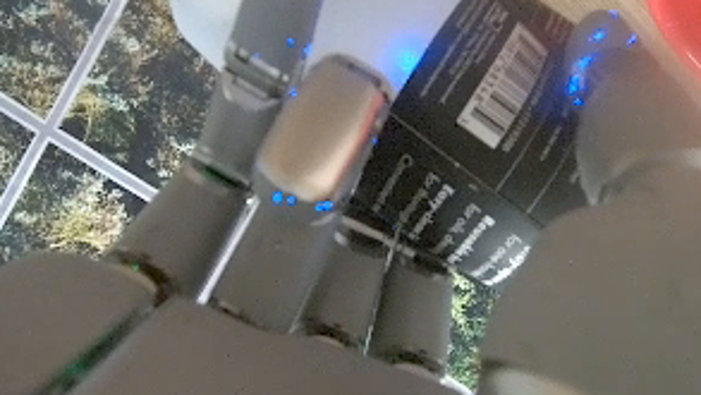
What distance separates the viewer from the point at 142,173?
47.4cm

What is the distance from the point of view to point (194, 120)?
46.9cm

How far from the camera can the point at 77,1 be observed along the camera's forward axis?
0.45m

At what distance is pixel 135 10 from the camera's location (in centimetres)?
45.2
